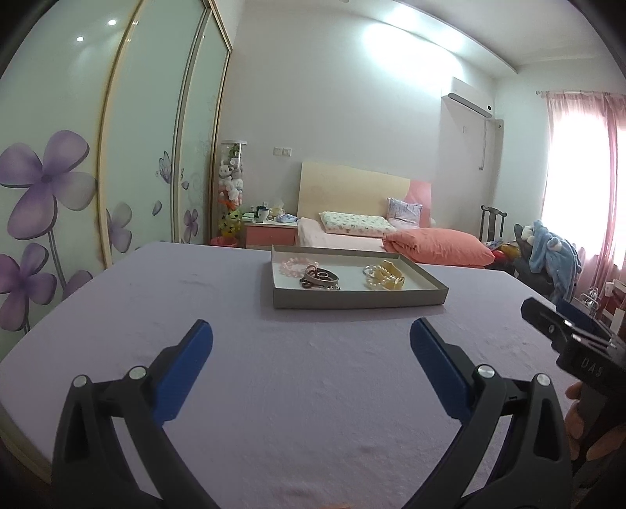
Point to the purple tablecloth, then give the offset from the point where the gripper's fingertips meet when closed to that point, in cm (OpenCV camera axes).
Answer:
[274,392], offset (-3.7, 10.0, 7.9)

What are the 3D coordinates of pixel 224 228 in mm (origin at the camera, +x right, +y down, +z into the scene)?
(-836, -264, 2182)

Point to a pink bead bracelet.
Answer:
(292,267)

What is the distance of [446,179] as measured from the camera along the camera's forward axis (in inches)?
98.79

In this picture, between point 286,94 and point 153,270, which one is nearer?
point 153,270

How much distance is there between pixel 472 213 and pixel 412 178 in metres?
1.110

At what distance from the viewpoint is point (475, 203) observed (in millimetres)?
2662

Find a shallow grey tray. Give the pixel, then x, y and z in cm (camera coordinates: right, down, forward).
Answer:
[352,300], at (6.4, 7.1, 37.1)

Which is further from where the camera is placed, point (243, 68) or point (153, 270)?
point (243, 68)

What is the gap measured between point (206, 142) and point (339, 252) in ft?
6.261

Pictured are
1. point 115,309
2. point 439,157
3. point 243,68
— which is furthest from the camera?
point 439,157

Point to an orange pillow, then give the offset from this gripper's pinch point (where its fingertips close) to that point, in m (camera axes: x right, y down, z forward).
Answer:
(438, 243), offset (0.793, -0.112, 1.228)

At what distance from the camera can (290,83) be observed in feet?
6.483

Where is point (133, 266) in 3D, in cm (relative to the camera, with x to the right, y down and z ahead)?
(-38.0, 2.4, 40.8)

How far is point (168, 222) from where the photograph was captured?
4.476ft

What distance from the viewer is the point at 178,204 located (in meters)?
1.429

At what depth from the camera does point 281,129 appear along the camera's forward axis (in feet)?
7.001

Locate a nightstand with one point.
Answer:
(270, 231)

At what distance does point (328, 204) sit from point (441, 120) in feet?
5.904

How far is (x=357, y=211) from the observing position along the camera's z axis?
242.0 centimetres

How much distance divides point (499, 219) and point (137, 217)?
352.4cm

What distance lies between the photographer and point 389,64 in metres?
1.971
